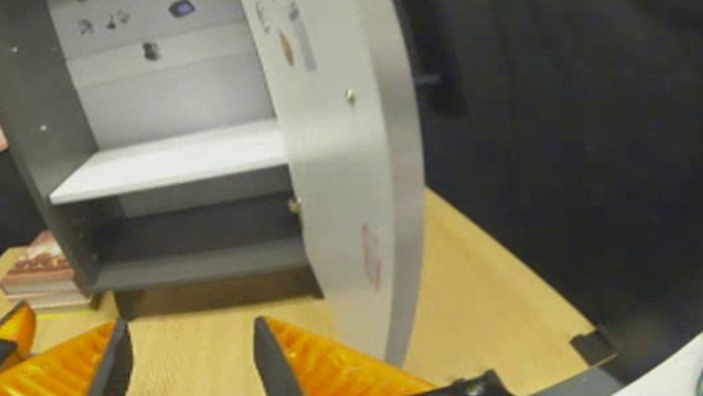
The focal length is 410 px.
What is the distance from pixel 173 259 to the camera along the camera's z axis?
0.72 metres

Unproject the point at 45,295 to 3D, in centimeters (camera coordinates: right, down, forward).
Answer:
(-60.4, 24.6, 63.2)

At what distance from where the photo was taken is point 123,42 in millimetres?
729

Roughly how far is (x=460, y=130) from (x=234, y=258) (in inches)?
29.40

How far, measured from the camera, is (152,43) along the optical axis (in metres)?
0.76

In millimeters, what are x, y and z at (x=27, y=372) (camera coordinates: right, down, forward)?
(-88, 64, 80)

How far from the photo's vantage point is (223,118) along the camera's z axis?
2.953ft

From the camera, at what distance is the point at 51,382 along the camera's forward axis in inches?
3.14

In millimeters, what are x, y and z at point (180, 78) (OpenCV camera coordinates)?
(-373, -314, 822)

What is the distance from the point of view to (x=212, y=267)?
2.307 feet

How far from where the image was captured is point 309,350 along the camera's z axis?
130 mm

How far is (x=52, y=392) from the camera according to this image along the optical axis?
0.07 m

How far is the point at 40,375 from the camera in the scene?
0.265 ft
